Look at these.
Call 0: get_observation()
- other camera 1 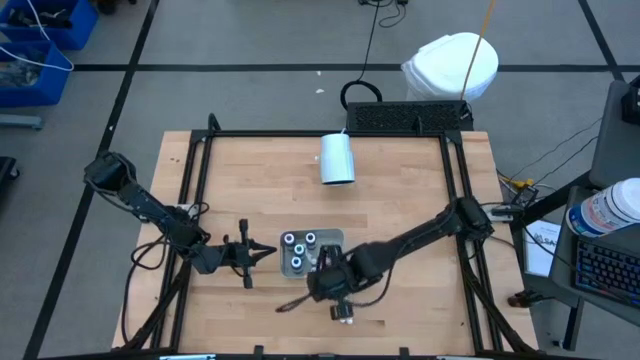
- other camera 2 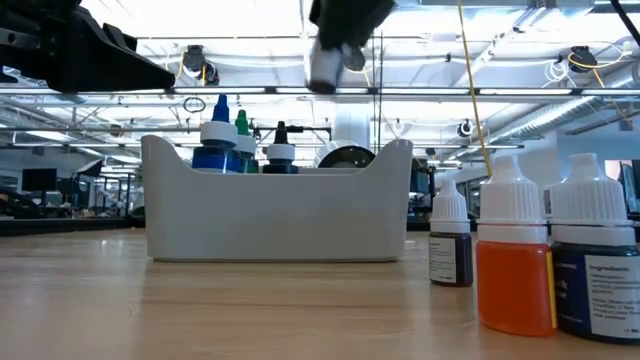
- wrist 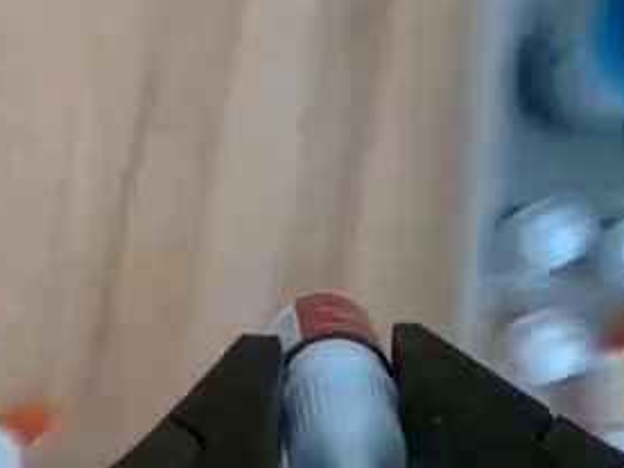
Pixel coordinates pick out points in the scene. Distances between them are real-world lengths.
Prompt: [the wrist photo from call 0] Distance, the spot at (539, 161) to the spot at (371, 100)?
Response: 5.3cm

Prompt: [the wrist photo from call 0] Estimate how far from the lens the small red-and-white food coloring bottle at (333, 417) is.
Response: 8.7cm

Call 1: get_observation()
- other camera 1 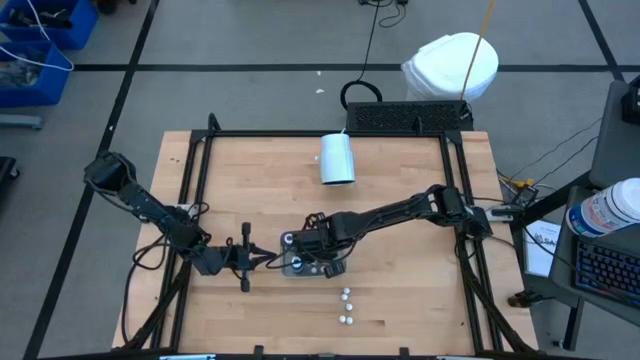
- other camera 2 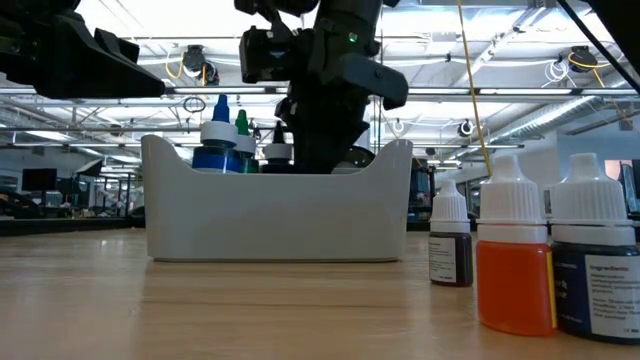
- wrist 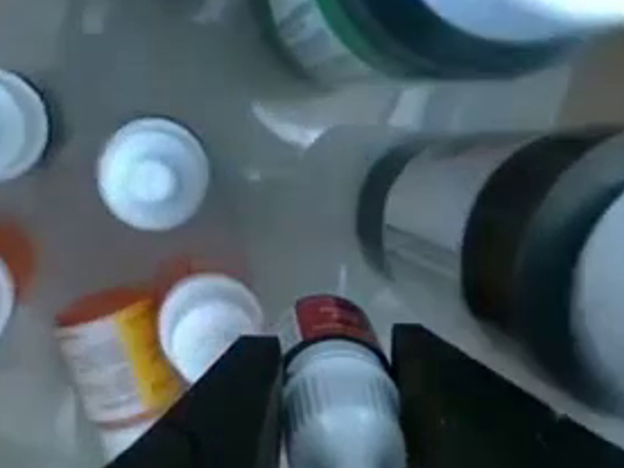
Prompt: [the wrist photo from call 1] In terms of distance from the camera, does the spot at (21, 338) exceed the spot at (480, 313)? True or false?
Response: True

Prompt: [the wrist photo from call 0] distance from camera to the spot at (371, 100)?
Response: 22.4cm

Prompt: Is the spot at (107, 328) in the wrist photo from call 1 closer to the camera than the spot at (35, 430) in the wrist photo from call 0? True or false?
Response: True

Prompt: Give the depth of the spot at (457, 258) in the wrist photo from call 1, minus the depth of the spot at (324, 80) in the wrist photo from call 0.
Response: -12.7cm

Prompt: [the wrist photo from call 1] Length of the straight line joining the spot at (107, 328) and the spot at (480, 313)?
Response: 6.9cm

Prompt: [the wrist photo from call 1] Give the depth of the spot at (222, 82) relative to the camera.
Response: 14.8cm

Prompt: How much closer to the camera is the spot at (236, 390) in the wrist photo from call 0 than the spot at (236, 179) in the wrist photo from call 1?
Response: 7.0cm

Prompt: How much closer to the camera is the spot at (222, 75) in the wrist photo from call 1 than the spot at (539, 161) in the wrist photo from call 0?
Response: 7.7cm

